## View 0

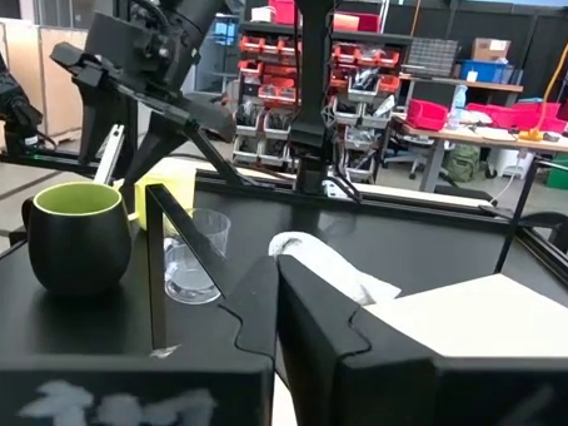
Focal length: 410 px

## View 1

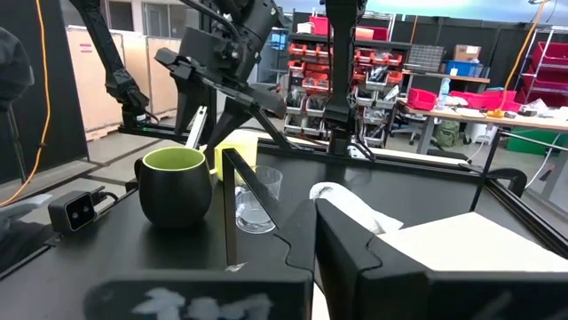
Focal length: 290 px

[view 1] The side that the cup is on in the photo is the left.
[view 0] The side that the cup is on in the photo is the left.
